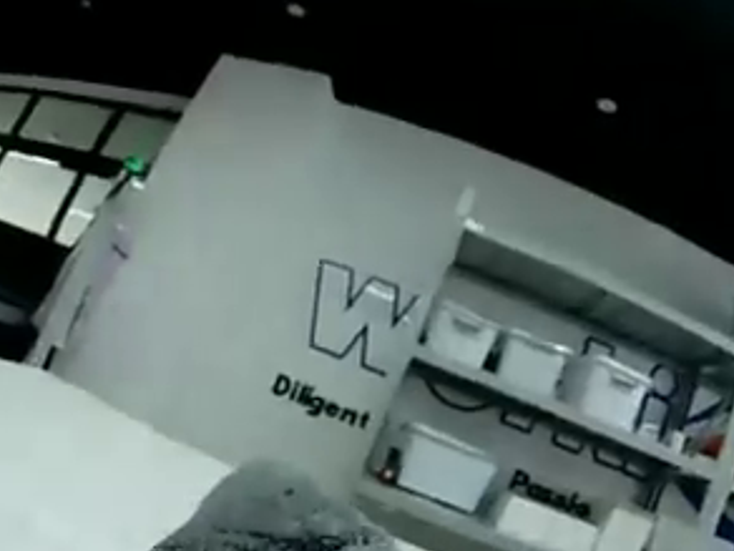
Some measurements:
- depth reading for the spot at (604, 461): 2.45 m
- depth reading for the spot at (416, 278): 2.78 m
- depth reading for the spot at (340, 459): 2.52 m
- depth reading for the spot at (612, 534): 1.96 m
- depth reading for the spot at (235, 61): 3.02 m
